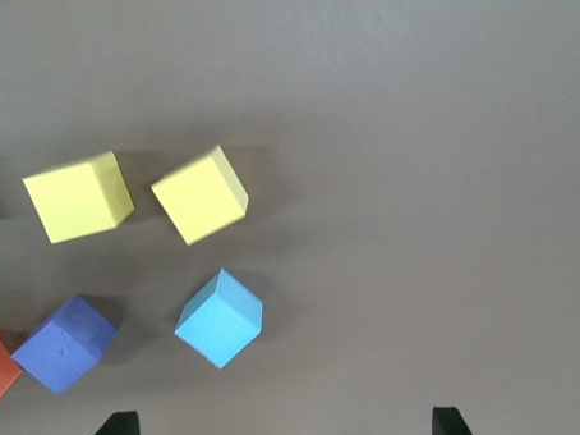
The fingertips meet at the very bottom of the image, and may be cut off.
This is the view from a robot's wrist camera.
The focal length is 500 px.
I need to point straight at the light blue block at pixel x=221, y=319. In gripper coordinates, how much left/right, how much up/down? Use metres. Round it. 0.08 m left, 0.06 m down.
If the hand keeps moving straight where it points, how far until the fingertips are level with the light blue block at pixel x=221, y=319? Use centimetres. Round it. 31 cm.
